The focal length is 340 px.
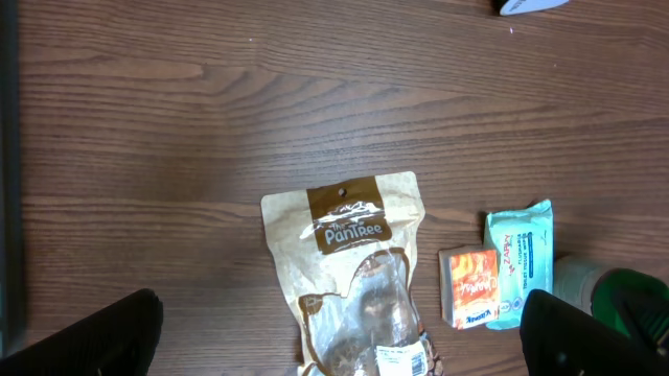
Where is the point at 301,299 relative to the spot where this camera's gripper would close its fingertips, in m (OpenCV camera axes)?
(-0.031, 0.070, 0.224)

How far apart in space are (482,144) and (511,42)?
0.377 feet

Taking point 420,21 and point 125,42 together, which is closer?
point 125,42

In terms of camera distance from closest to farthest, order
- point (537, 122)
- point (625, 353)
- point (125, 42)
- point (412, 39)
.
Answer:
1. point (625, 353)
2. point (125, 42)
3. point (412, 39)
4. point (537, 122)

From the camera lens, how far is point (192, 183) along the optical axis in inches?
11.97

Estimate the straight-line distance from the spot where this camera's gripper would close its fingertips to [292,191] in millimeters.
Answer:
231

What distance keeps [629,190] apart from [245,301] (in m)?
0.45

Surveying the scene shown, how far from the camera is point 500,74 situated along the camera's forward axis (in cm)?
35.9

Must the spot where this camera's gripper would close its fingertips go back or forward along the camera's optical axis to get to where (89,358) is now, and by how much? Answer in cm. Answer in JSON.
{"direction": "back", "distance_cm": 2.8}

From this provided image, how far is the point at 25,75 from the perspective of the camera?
0.903ft

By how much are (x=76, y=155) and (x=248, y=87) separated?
0.510 ft

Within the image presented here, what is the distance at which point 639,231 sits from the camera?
40.5 centimetres

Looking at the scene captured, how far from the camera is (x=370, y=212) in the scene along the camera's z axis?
1.042 ft

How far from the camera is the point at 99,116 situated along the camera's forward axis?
0.942 feet

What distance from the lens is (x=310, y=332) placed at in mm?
318

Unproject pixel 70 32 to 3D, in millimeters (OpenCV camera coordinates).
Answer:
(-221, -130, 280)

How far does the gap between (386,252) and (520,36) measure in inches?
10.79

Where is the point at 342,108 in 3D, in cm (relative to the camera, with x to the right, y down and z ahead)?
(0.7, -7.8, 32.7)

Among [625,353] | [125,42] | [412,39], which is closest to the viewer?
[625,353]

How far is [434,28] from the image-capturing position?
0.34 m

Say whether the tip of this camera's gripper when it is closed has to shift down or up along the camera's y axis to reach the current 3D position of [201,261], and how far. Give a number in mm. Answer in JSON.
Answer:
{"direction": "down", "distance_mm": 33}

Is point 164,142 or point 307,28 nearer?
point 164,142

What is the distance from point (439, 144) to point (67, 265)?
0.36 metres

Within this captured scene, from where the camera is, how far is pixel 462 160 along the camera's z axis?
1.165ft

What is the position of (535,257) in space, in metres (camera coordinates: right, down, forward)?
(0.209, 0.072, 0.351)

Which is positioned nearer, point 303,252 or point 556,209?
point 303,252

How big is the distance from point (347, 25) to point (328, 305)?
26.8 cm
